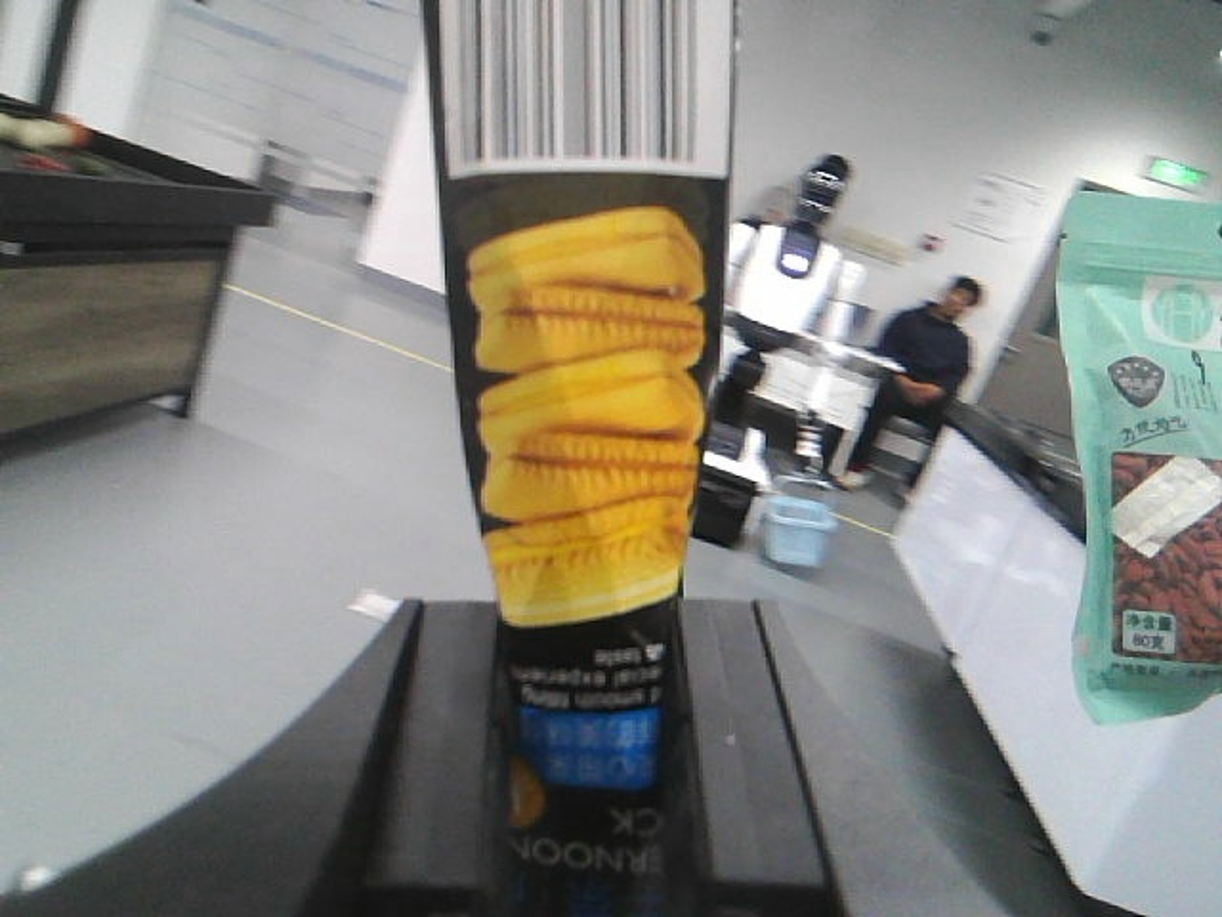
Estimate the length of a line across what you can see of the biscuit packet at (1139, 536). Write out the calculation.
Physical size ≈ 17.7 cm
Edges: (1139, 199), (1139, 719)
Size in the image = 719 − 199 = 520 px
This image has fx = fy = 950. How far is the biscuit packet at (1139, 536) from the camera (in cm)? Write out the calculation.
Depth = focal length × physical size ÷ size in the image = 950 × 17.7 ÷ 520 = 32.3 cm
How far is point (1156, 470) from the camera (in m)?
0.324
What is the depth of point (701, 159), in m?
0.079
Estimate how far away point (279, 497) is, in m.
2.606
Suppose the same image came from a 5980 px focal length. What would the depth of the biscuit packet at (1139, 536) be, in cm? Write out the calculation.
Depth = focal length × physical size ÷ size in the image = 5980 × 17.7 ÷ 520 = 203.6 cm
